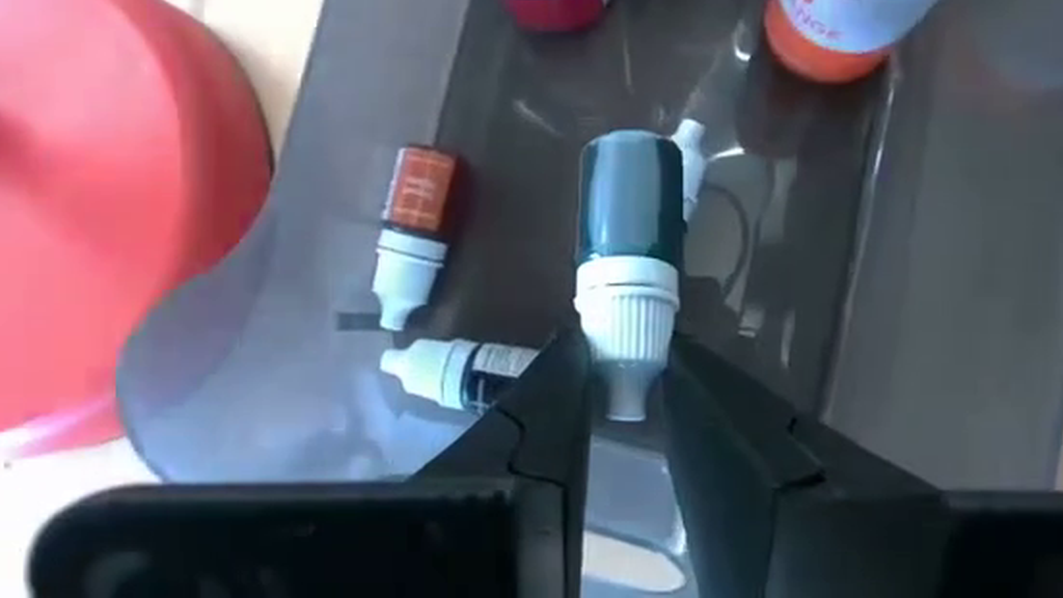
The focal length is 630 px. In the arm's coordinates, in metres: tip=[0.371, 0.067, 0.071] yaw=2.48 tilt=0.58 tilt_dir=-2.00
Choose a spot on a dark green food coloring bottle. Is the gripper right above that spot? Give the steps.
Dark green food coloring bottle: at (633, 211)
Spot straight below the gripper: (640, 365)
Gap right in the image: about 0.000 m
Gap up in the image: about 0.025 m
Image right, in the arm's axes = (cos(yaw), sin(yaw)) = (cos(2.48), sin(2.48)) = (-0.789, 0.614)
Image up, in the arm's axes = (-sin(yaw), cos(yaw)) = (-0.614, -0.789)
Move = gap right * image right + gap up * image up = 0.000 * (-0.789, 0.614) + 0.025 * (-0.614, -0.789) = (-0.015, -0.020) m
New position = tip + move = (0.371, 0.067) + (-0.015, -0.020) = (0.356, 0.047) m
Distance to move = sqrt((-0.015)^2 + (-0.020)^2) = 0.025 m
Lined up (within 0.02 m)? 0.025 >= 0.02, so no
